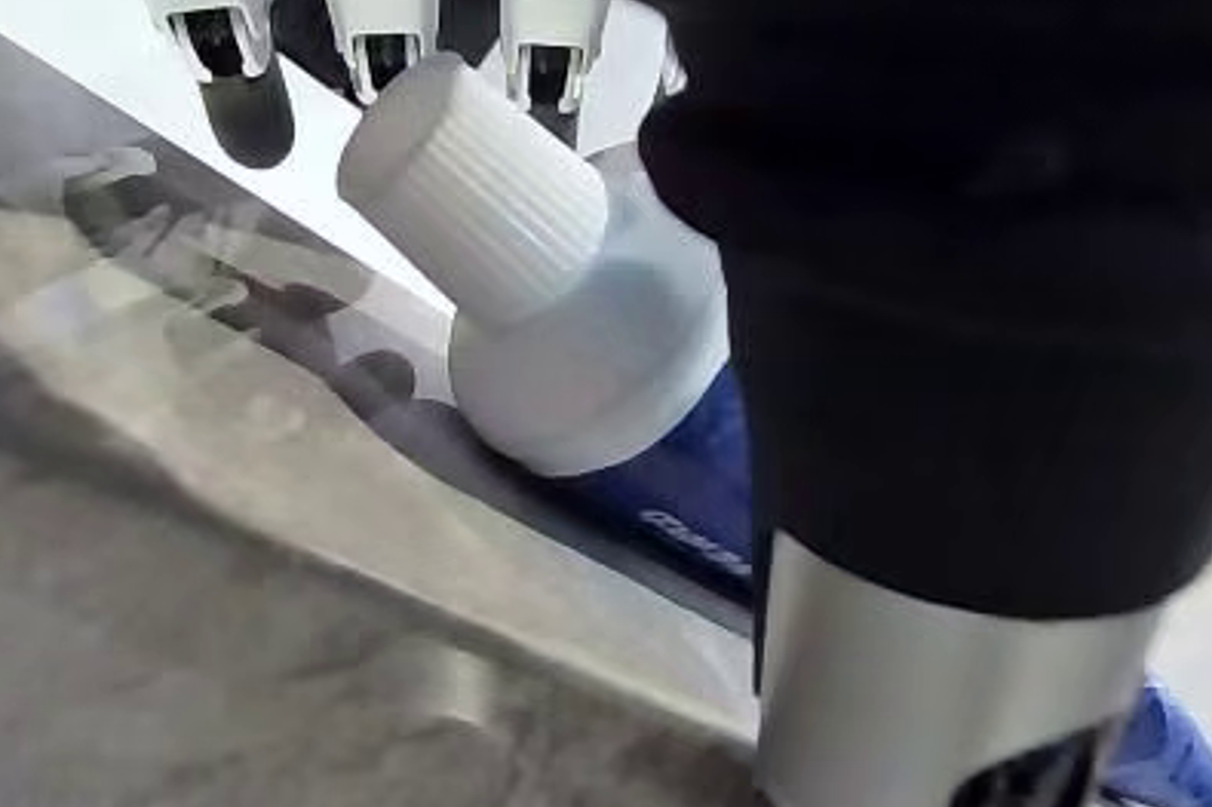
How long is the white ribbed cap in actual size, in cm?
~3.4 cm
